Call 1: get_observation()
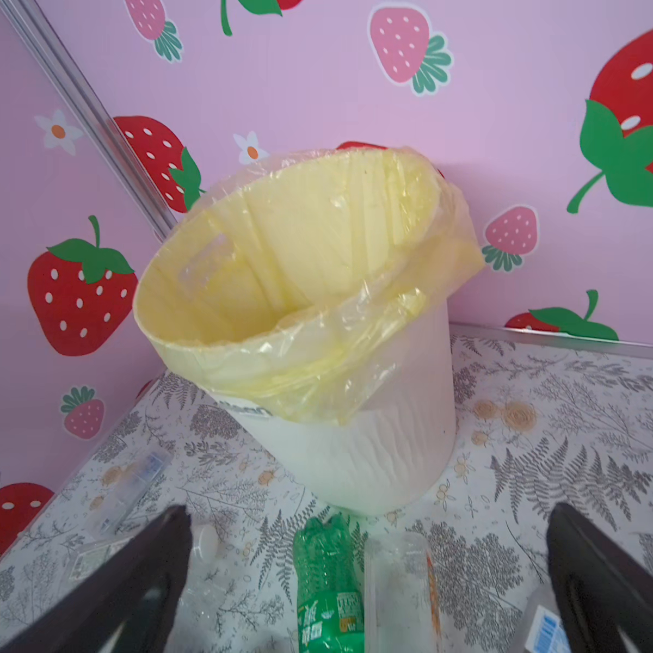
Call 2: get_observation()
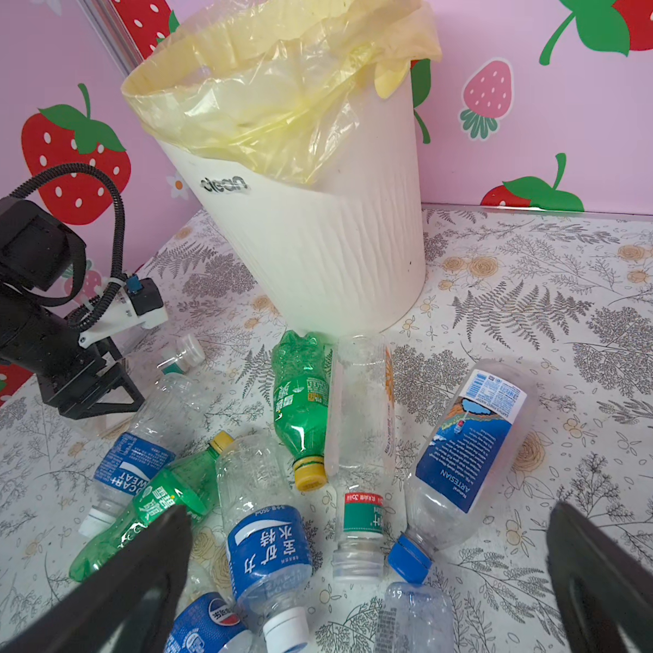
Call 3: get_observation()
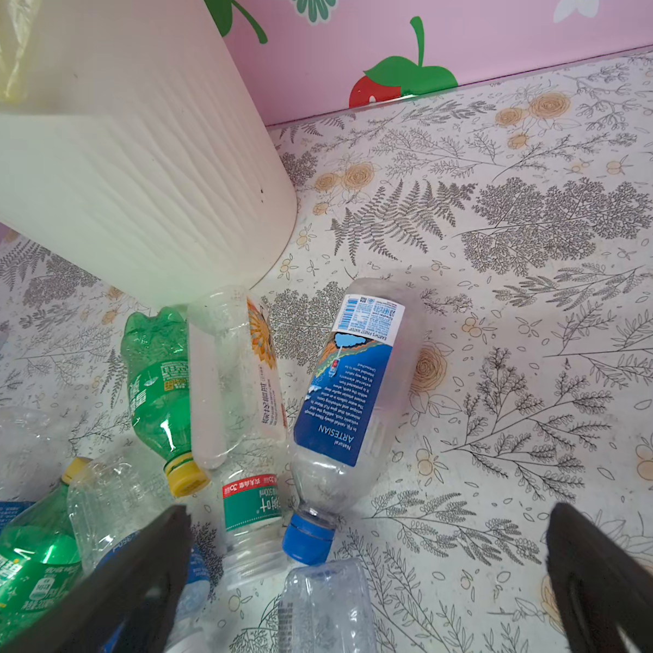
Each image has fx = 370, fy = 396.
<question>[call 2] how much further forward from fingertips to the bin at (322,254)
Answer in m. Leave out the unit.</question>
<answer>0.286</answer>
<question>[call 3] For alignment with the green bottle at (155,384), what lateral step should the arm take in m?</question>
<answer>0.170 left</answer>
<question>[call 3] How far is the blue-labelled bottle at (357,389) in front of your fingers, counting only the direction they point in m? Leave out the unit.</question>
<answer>0.130</answer>
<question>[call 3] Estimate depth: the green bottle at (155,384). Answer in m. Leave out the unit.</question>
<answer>0.296</answer>
